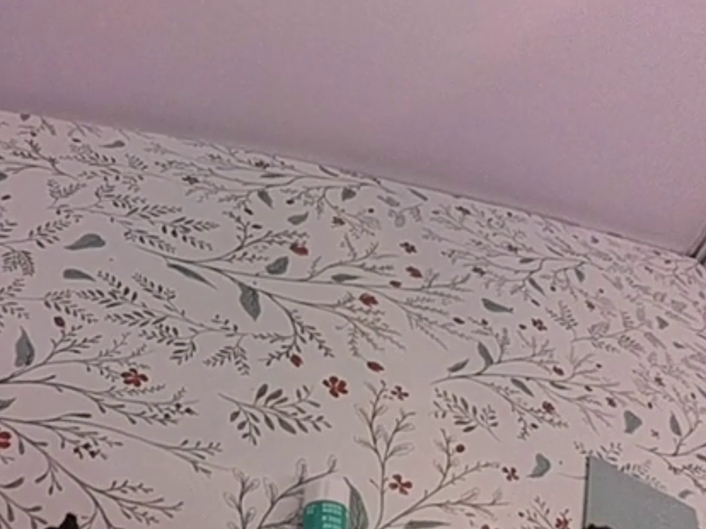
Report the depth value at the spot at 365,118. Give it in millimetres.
641 millimetres
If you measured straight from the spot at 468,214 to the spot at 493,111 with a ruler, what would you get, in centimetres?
13.1 centimetres
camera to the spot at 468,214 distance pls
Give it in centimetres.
66.3 centimetres
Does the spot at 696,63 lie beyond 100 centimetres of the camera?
no
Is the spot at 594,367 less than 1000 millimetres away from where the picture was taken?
yes
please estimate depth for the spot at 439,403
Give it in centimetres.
38.9 centimetres
